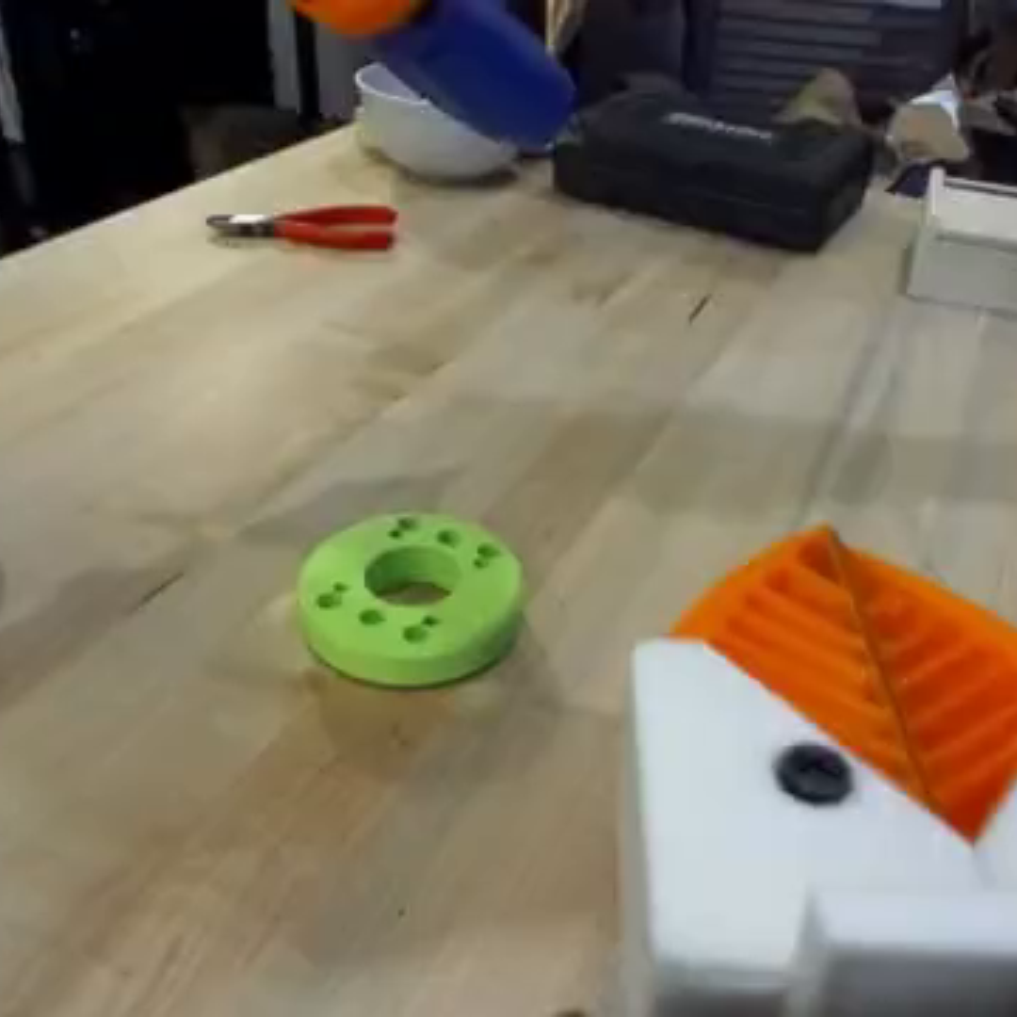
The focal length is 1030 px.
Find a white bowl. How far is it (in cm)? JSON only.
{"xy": [411, 131], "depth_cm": 81.3}
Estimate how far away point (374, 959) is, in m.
0.298
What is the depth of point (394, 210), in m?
0.761
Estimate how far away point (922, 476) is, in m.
0.539
